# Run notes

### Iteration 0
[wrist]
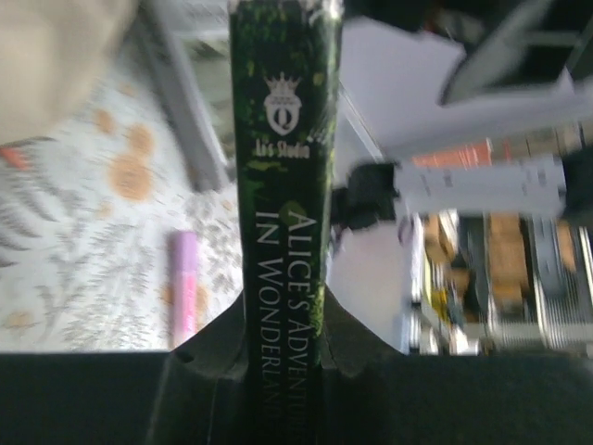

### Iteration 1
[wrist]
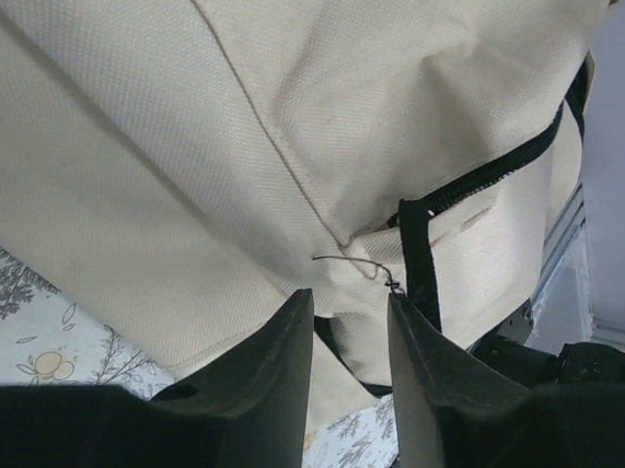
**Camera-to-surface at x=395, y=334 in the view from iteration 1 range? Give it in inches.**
Around 4.6 in.

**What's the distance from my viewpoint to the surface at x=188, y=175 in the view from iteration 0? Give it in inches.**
Around 17.4 in.

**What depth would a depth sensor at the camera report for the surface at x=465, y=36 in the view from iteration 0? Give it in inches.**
Around 9.1 in.

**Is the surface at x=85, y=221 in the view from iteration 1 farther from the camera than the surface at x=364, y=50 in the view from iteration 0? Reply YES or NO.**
NO.

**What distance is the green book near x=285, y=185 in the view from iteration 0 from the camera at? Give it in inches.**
Around 2.4 in.

